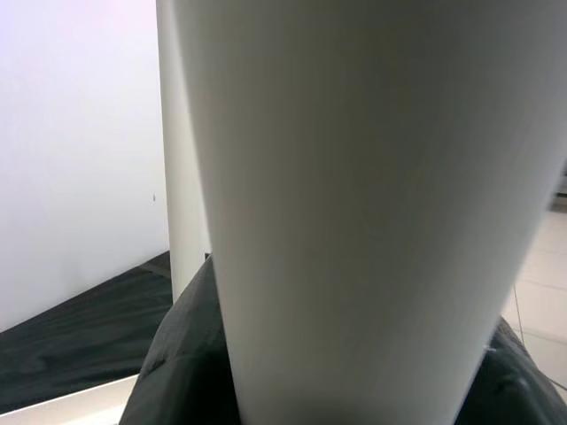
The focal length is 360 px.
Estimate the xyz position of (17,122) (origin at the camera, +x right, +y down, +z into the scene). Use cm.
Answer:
(-33.4, -10.8, 43.0)

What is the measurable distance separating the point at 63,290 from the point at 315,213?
57.9 cm

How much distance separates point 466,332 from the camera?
60 millimetres

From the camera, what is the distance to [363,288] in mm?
52

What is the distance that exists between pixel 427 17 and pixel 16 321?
58.7 centimetres

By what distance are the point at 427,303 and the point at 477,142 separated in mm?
24

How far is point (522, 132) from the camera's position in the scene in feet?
0.15

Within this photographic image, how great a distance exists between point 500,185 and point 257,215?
34 millimetres

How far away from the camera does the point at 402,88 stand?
42 millimetres

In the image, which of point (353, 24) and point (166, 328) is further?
point (166, 328)

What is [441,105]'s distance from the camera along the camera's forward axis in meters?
0.04

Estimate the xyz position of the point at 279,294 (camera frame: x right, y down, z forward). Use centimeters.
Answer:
(-0.2, 1.3, 5.5)

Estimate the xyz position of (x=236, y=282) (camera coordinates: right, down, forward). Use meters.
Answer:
(-0.009, 0.012, 0.060)

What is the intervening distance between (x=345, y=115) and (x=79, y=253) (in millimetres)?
579

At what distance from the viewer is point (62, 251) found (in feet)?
1.64

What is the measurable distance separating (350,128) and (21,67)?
1.745ft

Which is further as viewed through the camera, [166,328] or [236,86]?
[166,328]

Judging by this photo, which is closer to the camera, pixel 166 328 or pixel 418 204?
pixel 418 204

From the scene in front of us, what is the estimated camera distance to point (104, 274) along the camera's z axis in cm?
56.5

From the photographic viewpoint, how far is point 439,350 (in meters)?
0.06

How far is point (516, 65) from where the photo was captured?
4.3cm
